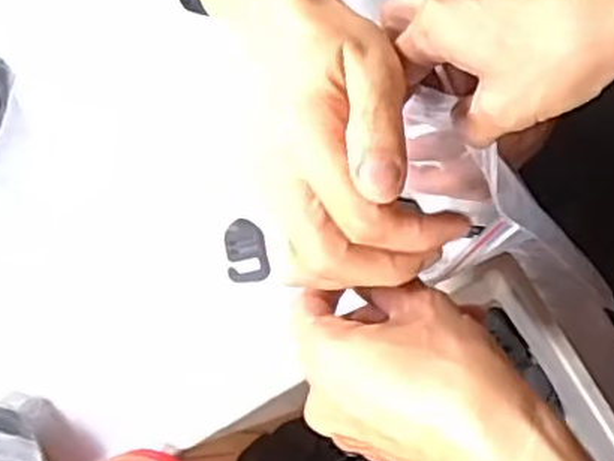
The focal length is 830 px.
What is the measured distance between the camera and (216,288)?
55.4 cm

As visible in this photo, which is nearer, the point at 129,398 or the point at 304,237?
the point at 304,237

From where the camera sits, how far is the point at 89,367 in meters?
0.560

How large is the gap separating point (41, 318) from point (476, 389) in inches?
14.68

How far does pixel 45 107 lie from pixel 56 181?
5.0 centimetres

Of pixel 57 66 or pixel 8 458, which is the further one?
pixel 57 66

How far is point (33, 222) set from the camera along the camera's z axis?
1.939ft

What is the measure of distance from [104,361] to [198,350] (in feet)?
0.197

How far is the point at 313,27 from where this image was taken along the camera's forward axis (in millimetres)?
330

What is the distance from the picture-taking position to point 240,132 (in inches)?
21.50

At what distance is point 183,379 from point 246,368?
4.0 cm

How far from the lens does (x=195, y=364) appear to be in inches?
21.47

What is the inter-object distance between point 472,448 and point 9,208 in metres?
0.415

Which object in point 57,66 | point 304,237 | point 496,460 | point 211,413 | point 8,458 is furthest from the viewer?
point 57,66

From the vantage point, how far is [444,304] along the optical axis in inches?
12.20

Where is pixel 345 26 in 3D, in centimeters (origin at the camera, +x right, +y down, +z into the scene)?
(1.6, -8.0, 32.8)

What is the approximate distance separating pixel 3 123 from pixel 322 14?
0.332 meters

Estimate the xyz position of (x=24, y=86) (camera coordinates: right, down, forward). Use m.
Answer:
(-0.184, -0.097, 0.607)

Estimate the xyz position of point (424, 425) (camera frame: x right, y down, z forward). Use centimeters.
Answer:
(4.1, 6.8, 28.4)

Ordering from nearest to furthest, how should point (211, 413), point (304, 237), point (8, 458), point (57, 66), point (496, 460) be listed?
1. point (496, 460)
2. point (304, 237)
3. point (8, 458)
4. point (211, 413)
5. point (57, 66)

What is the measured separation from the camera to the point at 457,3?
0.989ft

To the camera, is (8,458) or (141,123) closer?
(8,458)

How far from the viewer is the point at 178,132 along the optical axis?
0.566 meters
